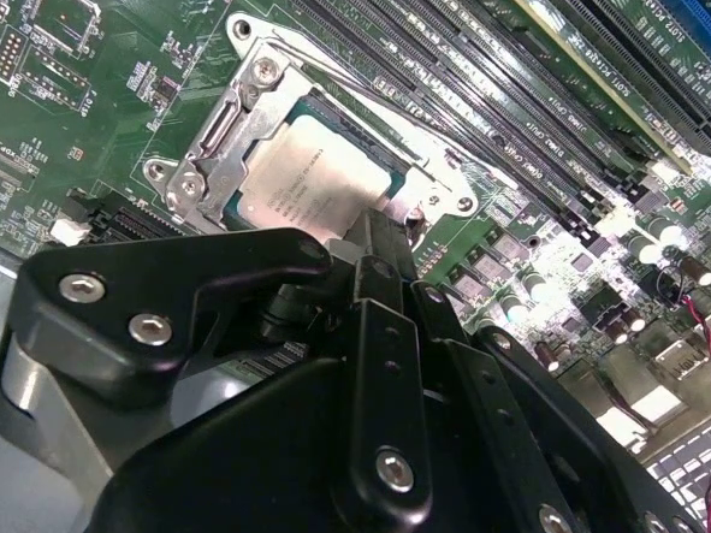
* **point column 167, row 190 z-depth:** 16.6 centimeters
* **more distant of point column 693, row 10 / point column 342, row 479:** Point column 693, row 10
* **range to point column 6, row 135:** 15.9 centimeters
